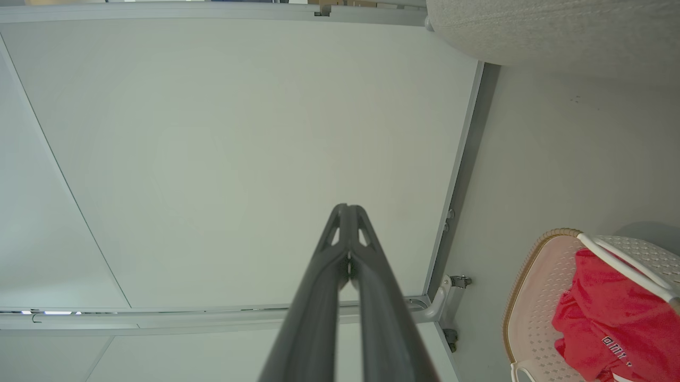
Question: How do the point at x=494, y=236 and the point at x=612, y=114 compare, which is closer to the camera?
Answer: The point at x=612, y=114

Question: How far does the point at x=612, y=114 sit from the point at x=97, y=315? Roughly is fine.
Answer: 163 cm

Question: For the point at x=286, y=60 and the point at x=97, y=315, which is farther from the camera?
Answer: The point at x=97, y=315

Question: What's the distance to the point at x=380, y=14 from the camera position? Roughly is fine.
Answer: 61 cm

